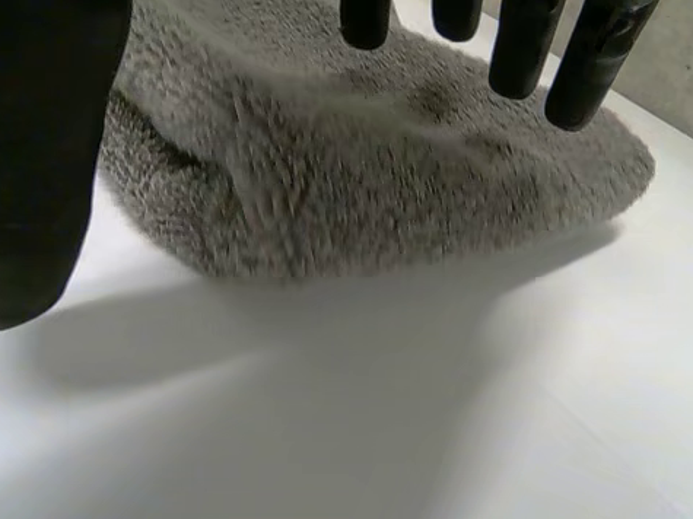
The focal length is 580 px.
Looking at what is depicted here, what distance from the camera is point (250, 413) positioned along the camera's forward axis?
8.93 inches

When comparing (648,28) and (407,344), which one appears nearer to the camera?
(407,344)

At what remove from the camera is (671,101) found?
1.968 feet

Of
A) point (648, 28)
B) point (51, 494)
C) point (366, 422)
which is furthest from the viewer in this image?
point (648, 28)

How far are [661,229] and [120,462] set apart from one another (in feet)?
1.224

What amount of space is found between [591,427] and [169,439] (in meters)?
0.192

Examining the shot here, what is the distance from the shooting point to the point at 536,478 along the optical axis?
24.7cm

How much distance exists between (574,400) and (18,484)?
0.782 feet

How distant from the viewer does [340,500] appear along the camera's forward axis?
0.215 meters

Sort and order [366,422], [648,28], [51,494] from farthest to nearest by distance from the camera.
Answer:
[648,28] → [366,422] → [51,494]

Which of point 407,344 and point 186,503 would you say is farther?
point 407,344

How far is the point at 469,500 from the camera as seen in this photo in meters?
0.231

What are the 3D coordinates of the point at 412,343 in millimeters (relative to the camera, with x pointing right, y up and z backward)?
(31, -40, -275)

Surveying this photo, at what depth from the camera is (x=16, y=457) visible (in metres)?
0.192

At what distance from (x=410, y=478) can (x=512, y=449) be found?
0.053 m

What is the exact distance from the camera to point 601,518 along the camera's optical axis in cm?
24.4

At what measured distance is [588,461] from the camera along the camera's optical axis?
0.261 metres

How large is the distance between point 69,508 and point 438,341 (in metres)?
0.169

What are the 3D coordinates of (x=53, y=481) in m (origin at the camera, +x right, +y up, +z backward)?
(-0.097, -0.074, -0.190)

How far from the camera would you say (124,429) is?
20.8 centimetres

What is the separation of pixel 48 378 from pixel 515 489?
0.190 m

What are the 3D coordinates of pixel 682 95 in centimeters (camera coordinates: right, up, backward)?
(35.0, 17.1, -59.3)

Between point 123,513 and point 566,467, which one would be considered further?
point 566,467
